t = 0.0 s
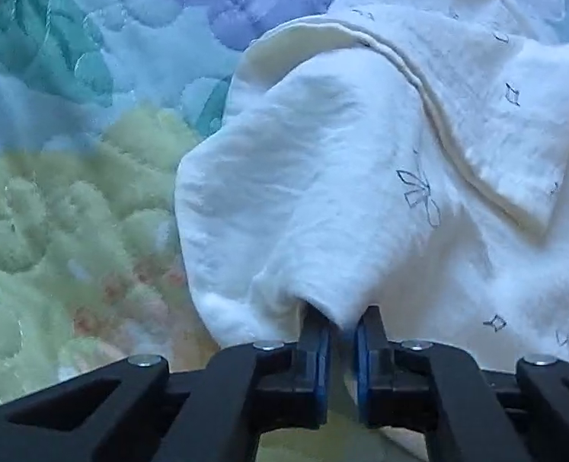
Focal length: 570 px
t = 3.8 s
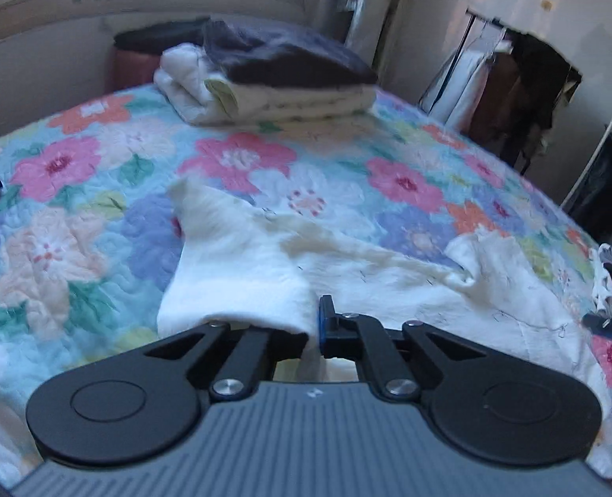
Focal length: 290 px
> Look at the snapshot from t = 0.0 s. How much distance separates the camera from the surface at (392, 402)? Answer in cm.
9.5 centimetres
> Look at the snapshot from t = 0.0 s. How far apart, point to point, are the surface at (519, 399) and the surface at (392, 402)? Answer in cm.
2.2 centimetres
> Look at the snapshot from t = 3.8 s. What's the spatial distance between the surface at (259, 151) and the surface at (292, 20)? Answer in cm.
108.0 centimetres
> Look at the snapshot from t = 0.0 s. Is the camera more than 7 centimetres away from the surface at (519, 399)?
yes
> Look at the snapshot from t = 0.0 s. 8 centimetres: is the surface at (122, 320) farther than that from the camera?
yes
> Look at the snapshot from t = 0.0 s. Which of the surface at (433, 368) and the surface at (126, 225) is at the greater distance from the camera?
the surface at (126, 225)
